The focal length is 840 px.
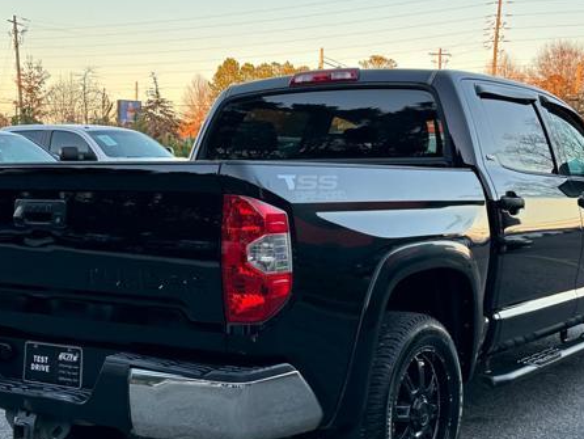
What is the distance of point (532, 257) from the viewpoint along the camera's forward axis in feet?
15.1

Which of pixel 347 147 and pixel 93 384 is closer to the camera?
pixel 93 384

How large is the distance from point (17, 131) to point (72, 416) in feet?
42.2

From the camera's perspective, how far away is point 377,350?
3.36 m

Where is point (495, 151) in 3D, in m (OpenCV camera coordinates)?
(1.08, -0.36, 4.48)

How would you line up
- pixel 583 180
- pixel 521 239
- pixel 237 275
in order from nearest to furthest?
pixel 237 275 < pixel 521 239 < pixel 583 180

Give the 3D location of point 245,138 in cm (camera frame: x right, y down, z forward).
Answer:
(-27, -48, 497)

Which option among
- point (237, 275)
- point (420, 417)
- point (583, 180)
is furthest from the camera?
point (583, 180)

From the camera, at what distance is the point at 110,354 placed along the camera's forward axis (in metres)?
3.09

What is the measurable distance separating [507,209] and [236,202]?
6.37ft

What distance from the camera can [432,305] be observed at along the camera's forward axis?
402cm

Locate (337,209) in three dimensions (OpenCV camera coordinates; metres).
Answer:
(0.17, -0.04, 3.12)

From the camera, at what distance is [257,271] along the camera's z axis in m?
2.85

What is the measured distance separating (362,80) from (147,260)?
205cm

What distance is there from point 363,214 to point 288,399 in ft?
2.57

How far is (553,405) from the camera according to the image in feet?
17.3

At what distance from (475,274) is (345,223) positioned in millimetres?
1080

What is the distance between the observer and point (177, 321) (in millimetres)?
2966

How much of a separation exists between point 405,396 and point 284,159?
1681mm

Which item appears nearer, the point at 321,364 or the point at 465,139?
the point at 321,364

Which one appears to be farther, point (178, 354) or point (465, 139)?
point (465, 139)

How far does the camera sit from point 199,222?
2888 mm

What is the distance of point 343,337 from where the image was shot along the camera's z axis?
310 cm
